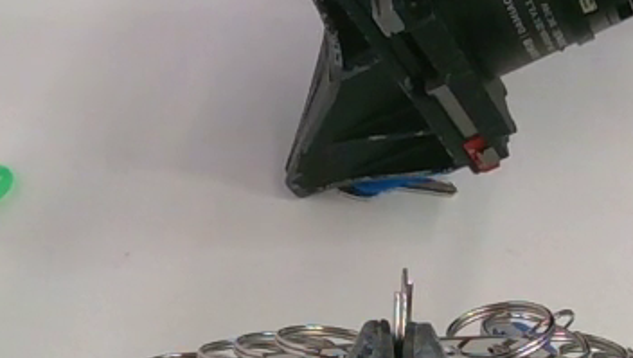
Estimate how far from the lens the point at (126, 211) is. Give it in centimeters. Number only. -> 35.6
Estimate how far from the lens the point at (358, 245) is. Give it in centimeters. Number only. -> 33.1
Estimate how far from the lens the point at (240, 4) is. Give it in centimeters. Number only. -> 42.9
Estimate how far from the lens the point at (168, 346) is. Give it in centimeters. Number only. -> 31.3
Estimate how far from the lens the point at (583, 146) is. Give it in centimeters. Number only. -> 34.8
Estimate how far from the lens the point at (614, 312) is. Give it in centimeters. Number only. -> 29.7
